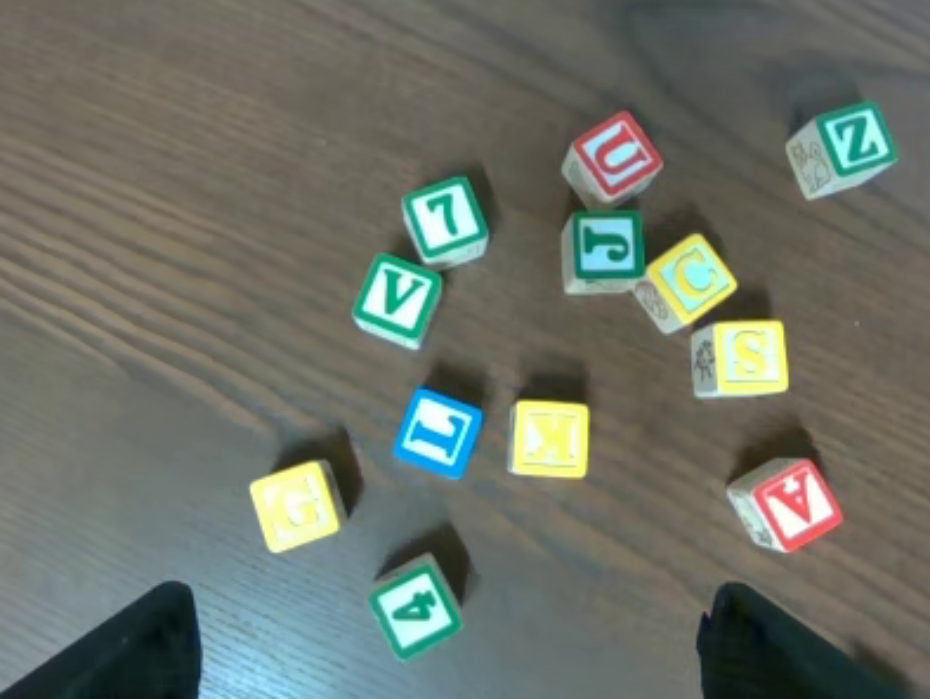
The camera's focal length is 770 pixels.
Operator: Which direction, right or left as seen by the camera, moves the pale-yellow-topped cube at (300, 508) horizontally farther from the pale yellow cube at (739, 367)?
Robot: left
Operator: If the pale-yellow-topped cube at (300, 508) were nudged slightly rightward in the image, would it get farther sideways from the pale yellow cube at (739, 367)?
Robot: no
